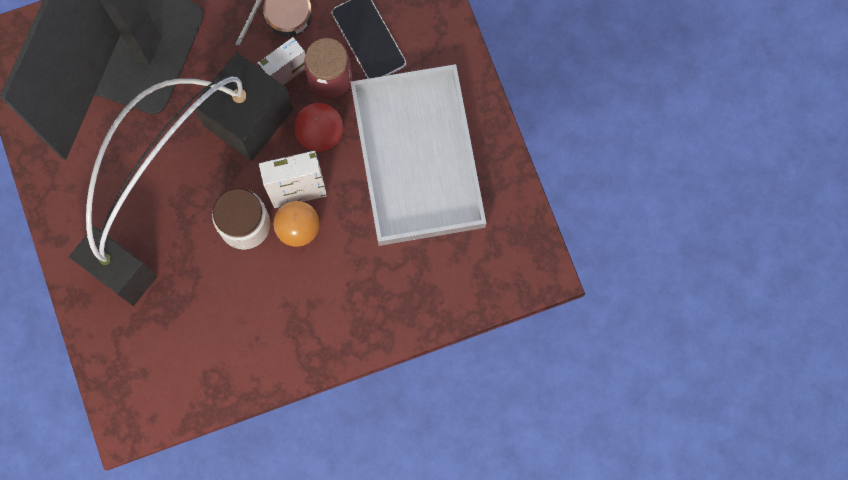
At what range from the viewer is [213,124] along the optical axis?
2.186 meters

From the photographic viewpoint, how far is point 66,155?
2.118m

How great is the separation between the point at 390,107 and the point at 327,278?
325 mm

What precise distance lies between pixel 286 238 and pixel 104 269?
0.993 ft

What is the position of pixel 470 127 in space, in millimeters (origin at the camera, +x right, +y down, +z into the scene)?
(82, -199, 2277)

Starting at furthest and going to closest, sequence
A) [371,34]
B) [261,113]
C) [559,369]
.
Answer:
[559,369], [371,34], [261,113]

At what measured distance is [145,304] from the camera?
220.8 cm

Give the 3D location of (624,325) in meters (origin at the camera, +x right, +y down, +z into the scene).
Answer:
(0.450, 0.192, 2.892)

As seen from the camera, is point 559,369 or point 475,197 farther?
point 559,369

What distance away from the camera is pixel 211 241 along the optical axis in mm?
2232

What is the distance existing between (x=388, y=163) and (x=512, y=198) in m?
0.226

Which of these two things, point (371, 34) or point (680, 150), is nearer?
point (371, 34)

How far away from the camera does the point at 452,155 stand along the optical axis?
2.263 meters

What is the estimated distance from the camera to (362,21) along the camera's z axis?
230.9 cm

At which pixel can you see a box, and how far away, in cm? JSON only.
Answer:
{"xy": [284, 62], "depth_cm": 221.4}

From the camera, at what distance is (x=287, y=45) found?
7.284 ft

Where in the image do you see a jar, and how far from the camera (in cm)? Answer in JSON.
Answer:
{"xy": [241, 218], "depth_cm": 214.0}

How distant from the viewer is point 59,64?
1.959 metres

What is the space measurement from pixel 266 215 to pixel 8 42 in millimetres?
585
